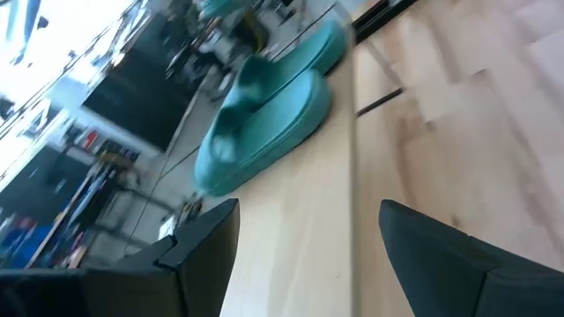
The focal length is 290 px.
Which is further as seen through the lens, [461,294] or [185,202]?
[185,202]

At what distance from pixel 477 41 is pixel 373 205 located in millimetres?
281

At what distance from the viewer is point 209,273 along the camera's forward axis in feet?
0.248

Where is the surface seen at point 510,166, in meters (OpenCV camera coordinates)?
(0.232, 0.005, 0.290)

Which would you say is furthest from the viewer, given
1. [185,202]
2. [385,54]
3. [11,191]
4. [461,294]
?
[185,202]

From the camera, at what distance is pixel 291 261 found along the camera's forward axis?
0.232 metres

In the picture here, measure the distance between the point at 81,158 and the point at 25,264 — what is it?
3.422ft

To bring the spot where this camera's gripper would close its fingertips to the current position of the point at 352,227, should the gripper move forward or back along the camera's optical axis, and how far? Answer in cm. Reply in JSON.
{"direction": "forward", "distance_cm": 9.6}

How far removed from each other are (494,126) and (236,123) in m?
0.322

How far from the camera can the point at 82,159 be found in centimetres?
273.9

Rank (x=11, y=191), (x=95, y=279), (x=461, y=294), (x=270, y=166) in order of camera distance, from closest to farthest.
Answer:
(x=95, y=279) → (x=461, y=294) → (x=270, y=166) → (x=11, y=191)

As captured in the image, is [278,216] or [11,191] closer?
[278,216]

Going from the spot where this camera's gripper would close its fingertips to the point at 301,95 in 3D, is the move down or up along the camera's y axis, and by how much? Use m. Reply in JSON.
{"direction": "up", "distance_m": 0.090}

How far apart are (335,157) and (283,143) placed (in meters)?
0.072

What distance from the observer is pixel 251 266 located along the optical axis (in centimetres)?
26.6

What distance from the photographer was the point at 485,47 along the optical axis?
1.287 feet

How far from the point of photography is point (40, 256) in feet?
8.469

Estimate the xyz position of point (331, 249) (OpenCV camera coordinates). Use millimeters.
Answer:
(34, 64, 207)

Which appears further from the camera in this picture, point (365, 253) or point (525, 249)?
point (365, 253)

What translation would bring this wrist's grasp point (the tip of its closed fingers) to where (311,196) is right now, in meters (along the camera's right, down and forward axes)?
(0.014, 0.012, 0.147)

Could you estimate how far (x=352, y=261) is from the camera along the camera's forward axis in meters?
0.190

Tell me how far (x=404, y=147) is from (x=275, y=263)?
264mm

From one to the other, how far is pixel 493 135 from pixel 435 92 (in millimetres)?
119

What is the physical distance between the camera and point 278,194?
0.976 feet

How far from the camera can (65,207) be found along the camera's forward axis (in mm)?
2619

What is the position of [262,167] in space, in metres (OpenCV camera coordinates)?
(-0.027, 0.007, 0.345)

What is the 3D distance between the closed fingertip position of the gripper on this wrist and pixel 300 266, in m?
0.128
